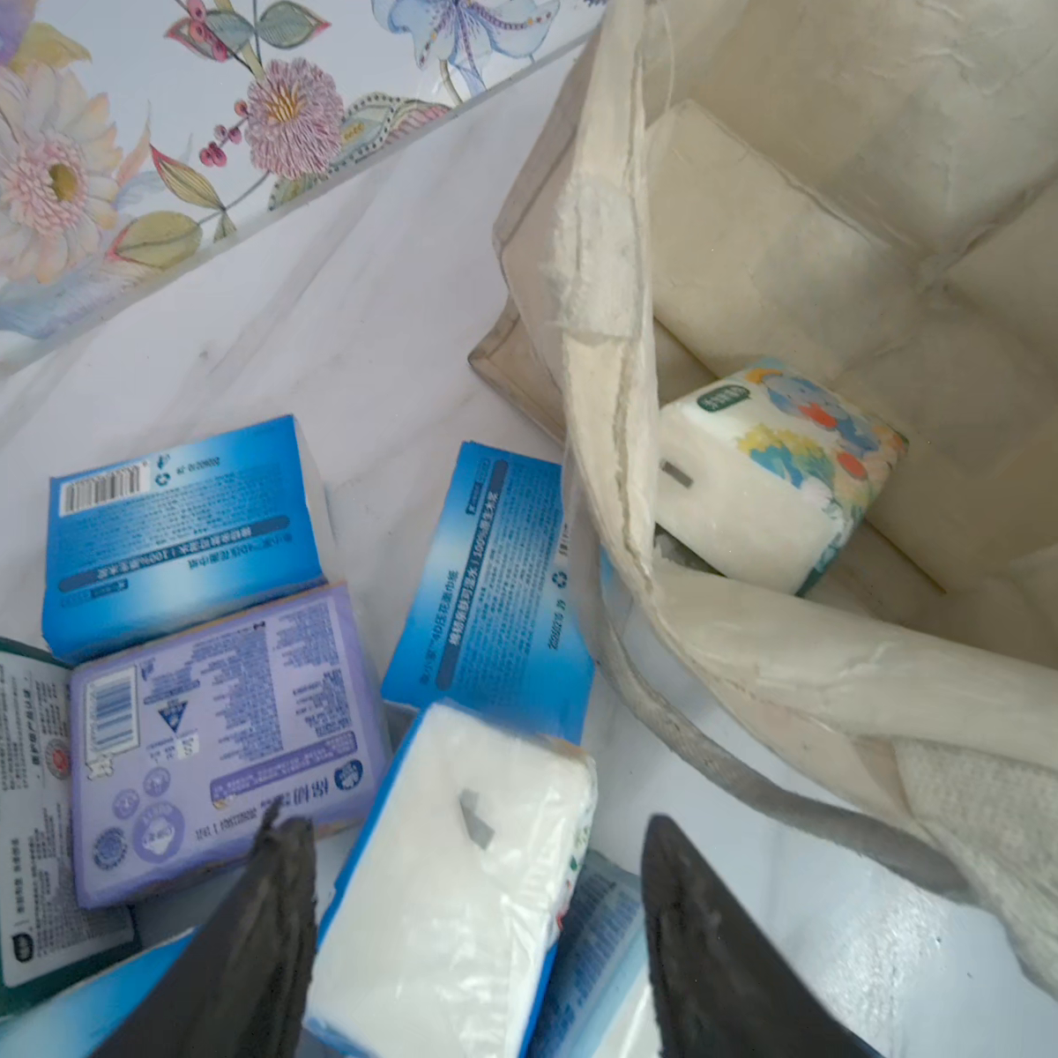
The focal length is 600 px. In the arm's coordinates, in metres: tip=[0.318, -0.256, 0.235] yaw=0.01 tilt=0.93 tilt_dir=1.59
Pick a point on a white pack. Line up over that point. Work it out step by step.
White pack: pixel (458, 897)
Spot straight below the gripper: (486, 842)
Error right in the image ≈ -0.008 m
Error up in the image ≈ -0.013 m
Image right, in the arm's axes = (cos(yaw), sin(yaw)) = (cos(0.01), sin(0.01)) = (1.000, 0.010)
Image up, in the arm's axes = (-sin(yaw), cos(yaw)) = (-0.010, 1.000)
Move = error right × image right + error up × image up = -0.008 × (1.000, 0.010) + (-0.013) × (-0.010, 1.000) = (-0.008, -0.013) m
Target = tip + move = (0.318, -0.256) + (-0.008, -0.013) = (0.310, -0.269) m
Distance to move = √((-0.008)² + (-0.013)²) = 0.015 m
Lined up to begin with (within 0.02 m)? 0.015 < 0.02, so yes
